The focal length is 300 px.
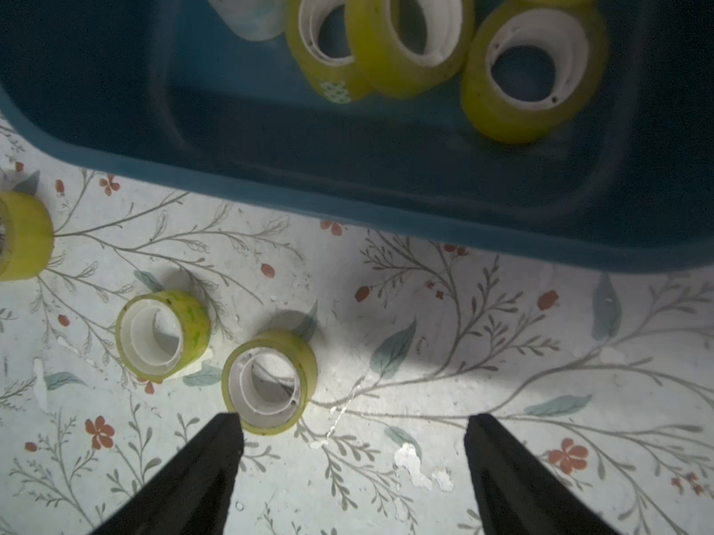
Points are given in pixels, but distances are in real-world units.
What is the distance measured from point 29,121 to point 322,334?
128 mm

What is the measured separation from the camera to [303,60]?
0.409 ft

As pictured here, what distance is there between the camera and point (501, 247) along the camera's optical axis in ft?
0.24

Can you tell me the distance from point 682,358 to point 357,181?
159mm

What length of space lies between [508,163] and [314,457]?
0.532 feet

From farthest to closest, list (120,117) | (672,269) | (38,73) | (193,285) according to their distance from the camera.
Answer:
(193,285) > (120,117) > (38,73) > (672,269)

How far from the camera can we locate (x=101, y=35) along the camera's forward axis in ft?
0.41

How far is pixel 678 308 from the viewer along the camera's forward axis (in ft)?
0.43

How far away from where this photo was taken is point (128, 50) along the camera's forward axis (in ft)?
0.45

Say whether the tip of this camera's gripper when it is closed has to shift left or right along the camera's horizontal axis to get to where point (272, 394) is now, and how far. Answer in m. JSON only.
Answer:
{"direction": "left", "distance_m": 0.043}

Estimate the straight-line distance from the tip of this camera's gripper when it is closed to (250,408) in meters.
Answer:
0.07

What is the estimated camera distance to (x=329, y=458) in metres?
0.15

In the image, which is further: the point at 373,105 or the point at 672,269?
the point at 373,105

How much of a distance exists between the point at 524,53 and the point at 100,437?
0.29 m

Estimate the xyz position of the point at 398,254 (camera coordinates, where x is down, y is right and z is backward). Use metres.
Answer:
(-0.006, 0.020, -0.145)

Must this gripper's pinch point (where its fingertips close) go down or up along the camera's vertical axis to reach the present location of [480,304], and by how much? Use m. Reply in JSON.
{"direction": "up", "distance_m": 0.033}

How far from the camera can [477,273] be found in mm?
140

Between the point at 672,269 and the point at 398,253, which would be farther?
the point at 398,253

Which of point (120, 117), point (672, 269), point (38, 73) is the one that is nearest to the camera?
point (672, 269)

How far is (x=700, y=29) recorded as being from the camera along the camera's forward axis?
104 millimetres

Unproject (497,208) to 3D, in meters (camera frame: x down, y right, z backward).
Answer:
(-0.024, 0.062, -0.134)

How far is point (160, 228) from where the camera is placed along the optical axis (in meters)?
0.16

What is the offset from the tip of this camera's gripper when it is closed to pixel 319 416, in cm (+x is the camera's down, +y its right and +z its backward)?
(2.2, -1.8, -5.8)

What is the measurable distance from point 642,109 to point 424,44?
92mm

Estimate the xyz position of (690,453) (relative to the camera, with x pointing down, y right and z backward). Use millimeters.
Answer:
(75, 144, -133)

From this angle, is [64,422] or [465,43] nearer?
[465,43]

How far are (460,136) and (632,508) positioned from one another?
0.568ft
